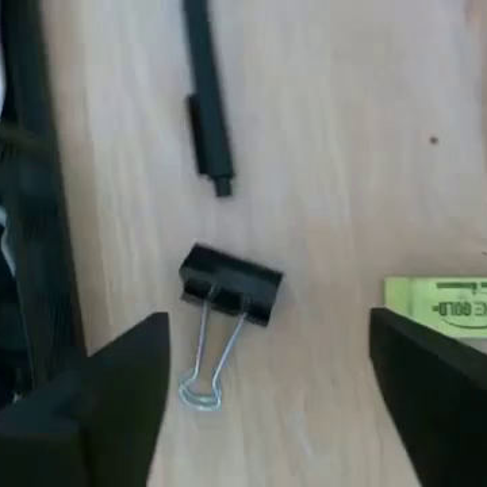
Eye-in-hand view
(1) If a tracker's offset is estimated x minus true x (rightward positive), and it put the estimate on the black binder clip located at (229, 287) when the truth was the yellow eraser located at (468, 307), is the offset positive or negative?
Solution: negative
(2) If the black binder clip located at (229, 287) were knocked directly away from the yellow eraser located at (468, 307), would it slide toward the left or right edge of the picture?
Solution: left
